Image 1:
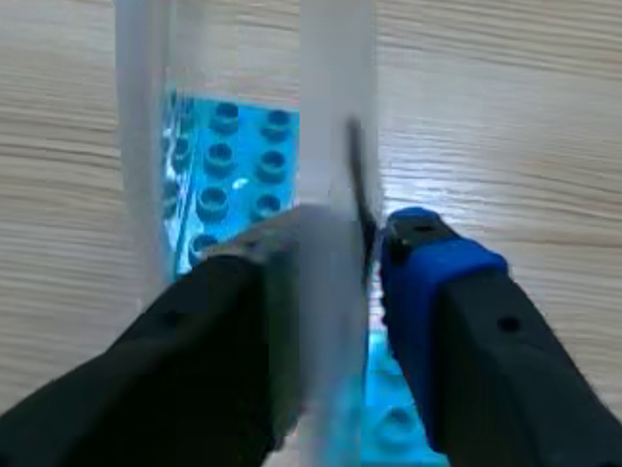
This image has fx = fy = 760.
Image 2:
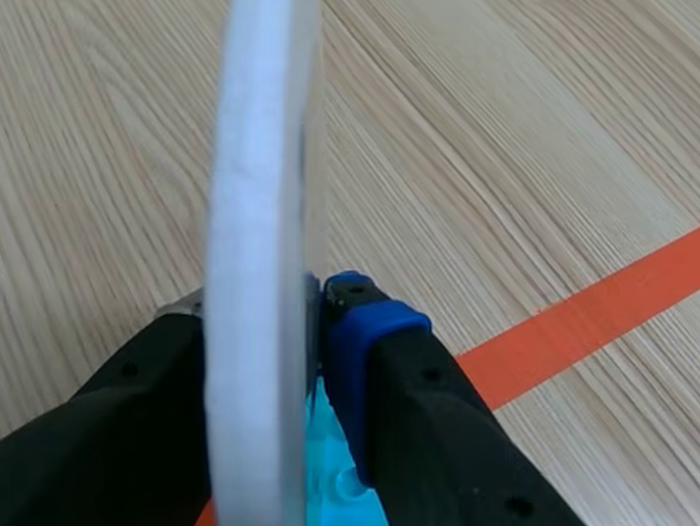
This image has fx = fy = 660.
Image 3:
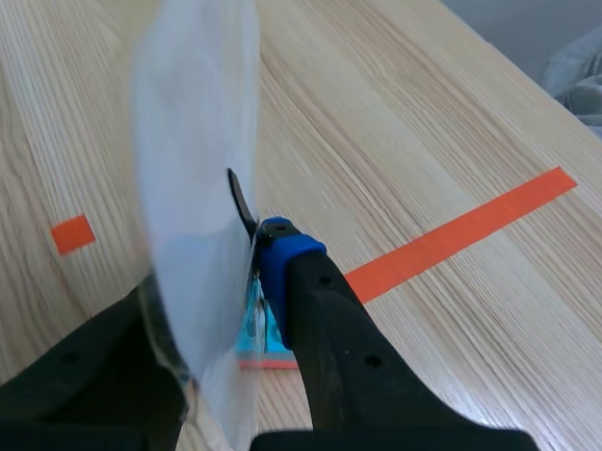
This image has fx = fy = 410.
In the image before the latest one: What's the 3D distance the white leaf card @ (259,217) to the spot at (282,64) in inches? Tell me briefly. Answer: approx 0.7 inches
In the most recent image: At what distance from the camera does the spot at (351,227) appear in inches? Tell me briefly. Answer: Around 10.1 inches.
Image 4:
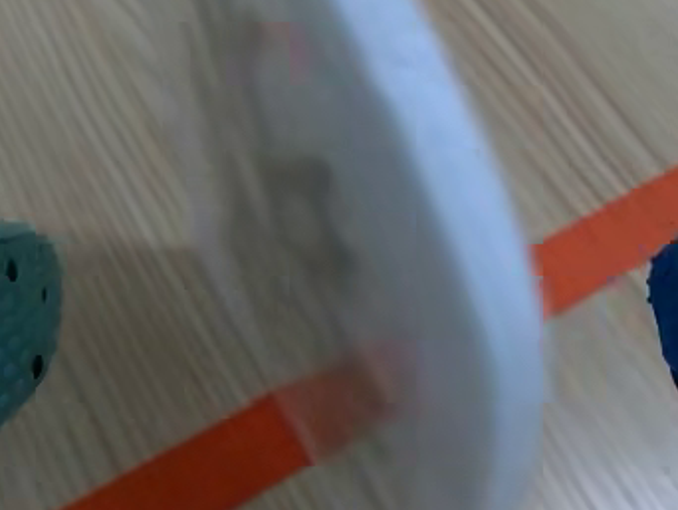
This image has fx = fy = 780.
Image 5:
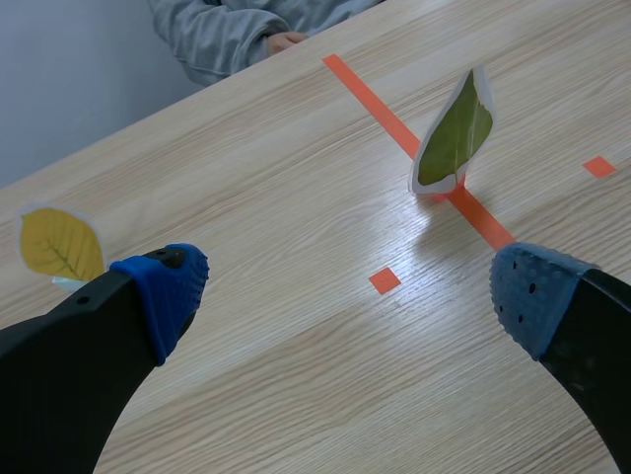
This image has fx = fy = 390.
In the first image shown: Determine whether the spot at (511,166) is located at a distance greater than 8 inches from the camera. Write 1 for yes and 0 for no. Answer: 1
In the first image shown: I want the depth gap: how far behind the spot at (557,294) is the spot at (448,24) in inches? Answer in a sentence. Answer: The spot at (448,24) sits 2.2 inches further back.
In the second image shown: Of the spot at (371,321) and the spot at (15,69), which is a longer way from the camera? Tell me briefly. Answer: the spot at (15,69)
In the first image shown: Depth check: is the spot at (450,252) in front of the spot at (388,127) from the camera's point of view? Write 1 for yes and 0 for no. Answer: 1
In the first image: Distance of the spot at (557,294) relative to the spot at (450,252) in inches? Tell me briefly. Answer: roughly 6.3 inches
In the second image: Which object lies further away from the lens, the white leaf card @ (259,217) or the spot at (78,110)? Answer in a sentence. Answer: It's the spot at (78,110).
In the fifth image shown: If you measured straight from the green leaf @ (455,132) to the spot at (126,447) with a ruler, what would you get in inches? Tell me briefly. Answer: About 14.0 inches, straight-line.
